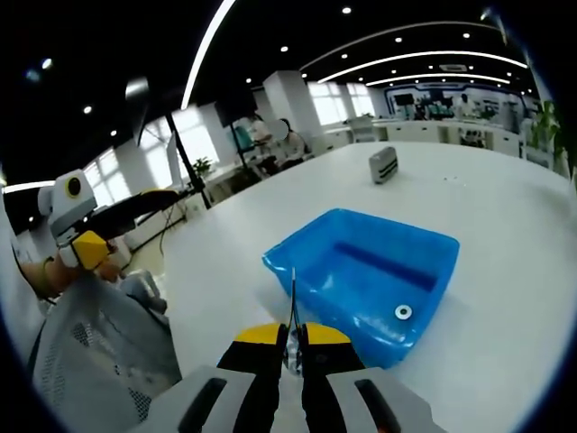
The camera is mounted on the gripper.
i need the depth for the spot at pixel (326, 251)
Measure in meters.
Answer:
About 0.245 meters.
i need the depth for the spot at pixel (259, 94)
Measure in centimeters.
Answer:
Depth: 386.2 centimeters.
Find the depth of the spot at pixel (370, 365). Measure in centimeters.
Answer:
Its depth is about 11.3 centimeters.
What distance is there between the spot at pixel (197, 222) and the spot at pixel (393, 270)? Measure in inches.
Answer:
approx 23.3 inches
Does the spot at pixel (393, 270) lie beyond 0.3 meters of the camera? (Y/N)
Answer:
N
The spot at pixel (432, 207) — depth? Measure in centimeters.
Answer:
26.0 centimeters, roughly.
